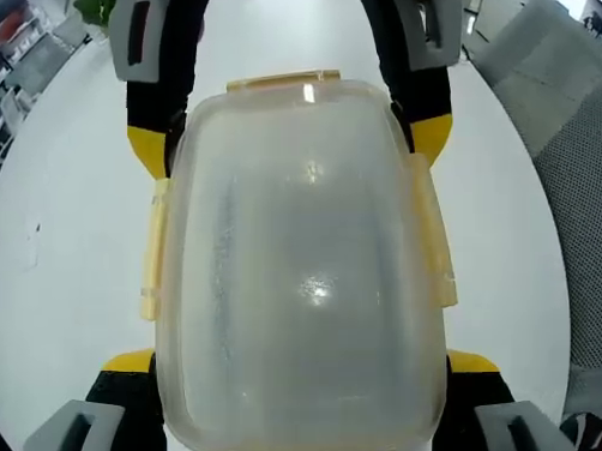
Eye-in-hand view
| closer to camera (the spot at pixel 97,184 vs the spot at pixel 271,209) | The spot at pixel 271,209 |
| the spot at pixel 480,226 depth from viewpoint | 15.3 cm |
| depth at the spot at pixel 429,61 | 7.8 cm |
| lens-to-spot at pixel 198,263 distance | 12.5 cm |
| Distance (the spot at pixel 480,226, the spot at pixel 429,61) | 12.9 cm |
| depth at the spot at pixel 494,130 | 18.4 cm |
